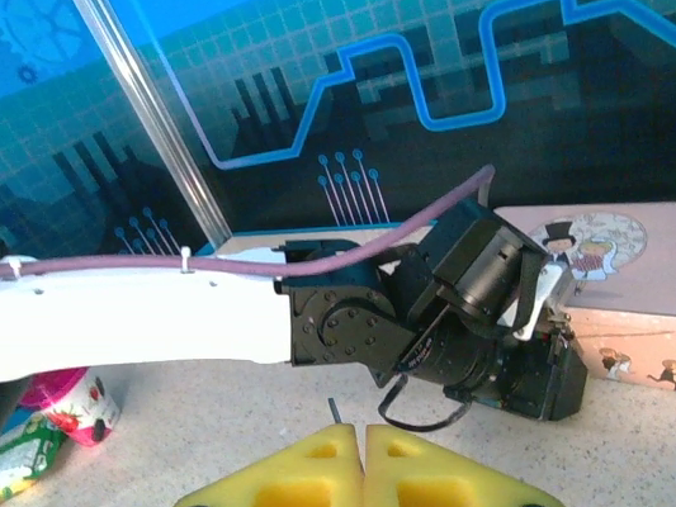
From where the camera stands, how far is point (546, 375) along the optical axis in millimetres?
358

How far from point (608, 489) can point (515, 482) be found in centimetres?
37.4

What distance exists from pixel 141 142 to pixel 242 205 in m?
0.23

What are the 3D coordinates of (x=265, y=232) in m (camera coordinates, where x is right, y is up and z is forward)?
(-0.151, 0.043, 1.053)

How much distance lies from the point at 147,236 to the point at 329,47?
0.52m

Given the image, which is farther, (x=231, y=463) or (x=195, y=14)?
(x=195, y=14)

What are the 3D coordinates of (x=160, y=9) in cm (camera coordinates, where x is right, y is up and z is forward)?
(-30.8, 42.4, 88.0)

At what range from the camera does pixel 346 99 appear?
0.80 metres

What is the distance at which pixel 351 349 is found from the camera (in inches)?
11.68

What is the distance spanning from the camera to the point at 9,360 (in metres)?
0.28

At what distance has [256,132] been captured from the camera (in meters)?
0.93

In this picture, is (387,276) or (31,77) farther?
(31,77)

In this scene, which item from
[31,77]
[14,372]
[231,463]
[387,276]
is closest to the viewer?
[14,372]

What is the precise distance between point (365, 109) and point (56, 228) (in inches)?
22.17

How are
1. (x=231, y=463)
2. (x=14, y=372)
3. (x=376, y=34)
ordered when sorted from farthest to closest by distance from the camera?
1. (x=376, y=34)
2. (x=231, y=463)
3. (x=14, y=372)

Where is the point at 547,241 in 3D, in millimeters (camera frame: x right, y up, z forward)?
(218, 13, 508)

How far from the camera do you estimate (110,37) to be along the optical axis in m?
0.93

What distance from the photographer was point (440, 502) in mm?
72

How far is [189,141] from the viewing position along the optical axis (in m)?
1.03

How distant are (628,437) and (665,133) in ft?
1.35

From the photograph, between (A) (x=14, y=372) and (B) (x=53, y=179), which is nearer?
(A) (x=14, y=372)

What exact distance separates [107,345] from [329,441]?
24.0 cm

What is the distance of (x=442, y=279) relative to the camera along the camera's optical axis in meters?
0.30
